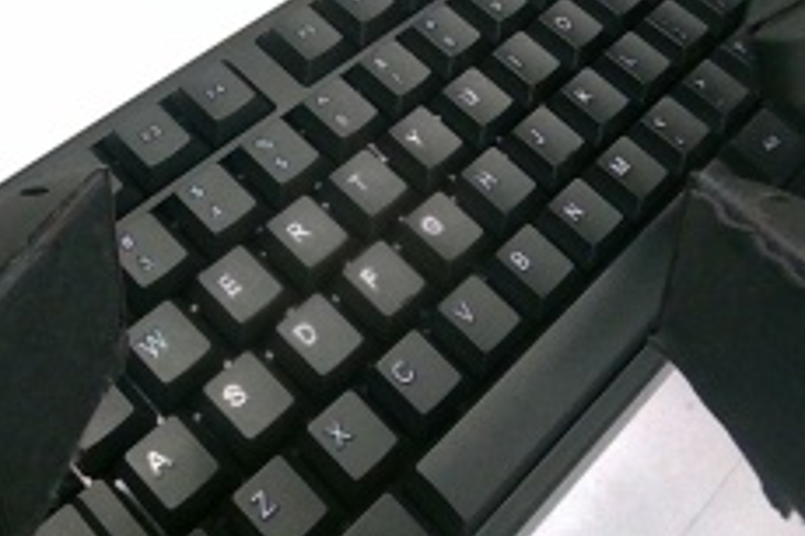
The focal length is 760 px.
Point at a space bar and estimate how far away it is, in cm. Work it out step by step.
Position in the image: (470, 471)
Endpoints: (534, 344), (589, 397)
Size in pixels = sqrt((589 - 534)^2 + (397 - 344)^2) = 76 px
Actual size ≈ 1.6 cm
Distance from the camera = focal length * actual size / size in pixels = 760 * 1.6 / 76 = 16.0 cm
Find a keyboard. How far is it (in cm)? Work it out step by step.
Position in the image: (400, 169)
Endpoints: (180, 73), (597, 437)
Size in pixels = sqrt((597 - 180)^2 + (437 - 73)^2) = 554 px
Actual size ≈ 12.4 cm
Distance from the camera = focal length * actual size / size in pixels = 760 * 12.4 / 554 = 17.0 cm
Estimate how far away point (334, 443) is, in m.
0.145
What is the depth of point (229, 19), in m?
0.214
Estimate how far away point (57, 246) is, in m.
0.089
